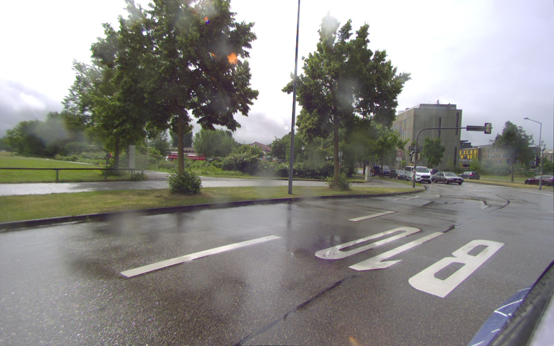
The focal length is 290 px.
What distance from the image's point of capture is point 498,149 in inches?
2069

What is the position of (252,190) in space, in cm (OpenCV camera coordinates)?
(-111, 104, 1496)

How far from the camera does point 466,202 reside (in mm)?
13745

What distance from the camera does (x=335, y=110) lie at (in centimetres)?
1792

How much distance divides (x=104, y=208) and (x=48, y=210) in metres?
1.29

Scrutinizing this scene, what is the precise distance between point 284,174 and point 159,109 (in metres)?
18.6

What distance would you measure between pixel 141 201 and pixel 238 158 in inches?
830

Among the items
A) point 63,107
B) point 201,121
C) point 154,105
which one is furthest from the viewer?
point 63,107

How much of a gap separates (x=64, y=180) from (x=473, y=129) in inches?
1245

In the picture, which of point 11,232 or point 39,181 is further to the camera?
point 39,181

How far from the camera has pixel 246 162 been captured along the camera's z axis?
30055 millimetres

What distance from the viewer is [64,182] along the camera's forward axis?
13992 mm

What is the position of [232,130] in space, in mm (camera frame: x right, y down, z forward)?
(-1931, -1766, 13513)

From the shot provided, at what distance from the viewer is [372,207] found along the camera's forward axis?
1083cm

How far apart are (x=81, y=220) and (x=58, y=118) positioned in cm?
1252

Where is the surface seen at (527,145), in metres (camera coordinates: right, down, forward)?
(43.11, -4.01, 48.61)

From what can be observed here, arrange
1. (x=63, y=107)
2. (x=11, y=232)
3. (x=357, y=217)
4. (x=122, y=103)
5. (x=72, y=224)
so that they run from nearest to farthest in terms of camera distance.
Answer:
(x=11, y=232), (x=72, y=224), (x=357, y=217), (x=122, y=103), (x=63, y=107)

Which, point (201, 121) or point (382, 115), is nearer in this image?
point (201, 121)

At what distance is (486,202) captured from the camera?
1412 cm

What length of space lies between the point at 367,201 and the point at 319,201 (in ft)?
7.33

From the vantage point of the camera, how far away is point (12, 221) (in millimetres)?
6186

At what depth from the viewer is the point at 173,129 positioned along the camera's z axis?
13.4 metres

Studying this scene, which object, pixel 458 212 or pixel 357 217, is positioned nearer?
pixel 357 217
